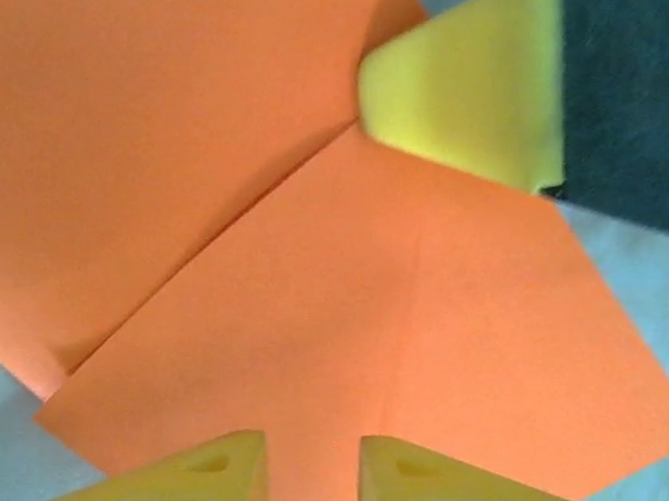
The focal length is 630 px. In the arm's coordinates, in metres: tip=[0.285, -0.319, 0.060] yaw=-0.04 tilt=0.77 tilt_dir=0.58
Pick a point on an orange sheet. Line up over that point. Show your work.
Orange sheet: at (75, 48)
Going straight down, the gripper lands at: (182, 398)
Gap right in the image ≈ -0.021 m
Gap up in the image ≈ 0.067 m
Image right, in the arm's axes = (cos(yaw), sin(yaw)) = (cos(-0.04), sin(-0.04)) = (0.999, -0.040)
Image up, in the arm's axes = (-sin(yaw), cos(yaw)) = (0.040, 0.999)
Move = gap right * image right + gap up * image up = -0.021 * (0.999, -0.040) + 0.067 * (0.040, 0.999) = (-0.018, 0.068) m
Target = tip + move = (0.285, -0.319) + (-0.018, 0.068) = (0.267, -0.251) m
Distance to move = sqrt((-0.018)^2 + 0.068^2) = 0.070 m
Lined up before the move (within 0.02 m)? 0.070 >= 0.02, so no
